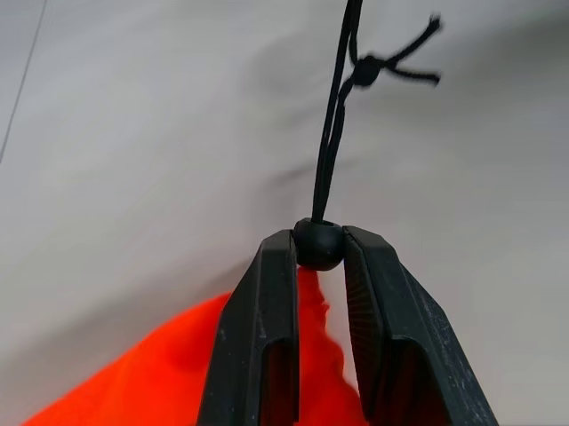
the spot at (321,201) depth estimate: 4.5 inches
which nearer the spot at (255,98) or the spot at (243,311): The spot at (243,311)
the spot at (351,305) distance from viewpoint: 3.3 inches
